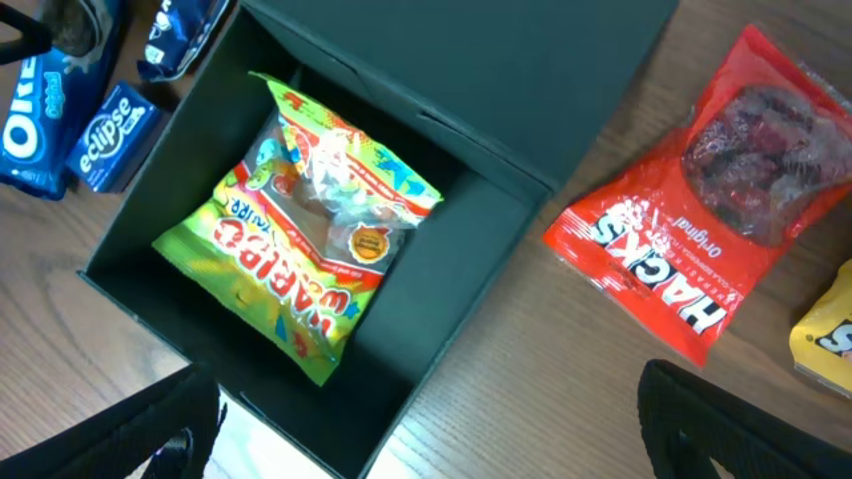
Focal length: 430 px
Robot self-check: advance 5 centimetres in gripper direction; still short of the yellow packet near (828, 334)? yep
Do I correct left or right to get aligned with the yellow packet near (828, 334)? right
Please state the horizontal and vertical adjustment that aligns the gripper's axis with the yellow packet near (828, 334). 22.3 centimetres right and 7.5 centimetres down
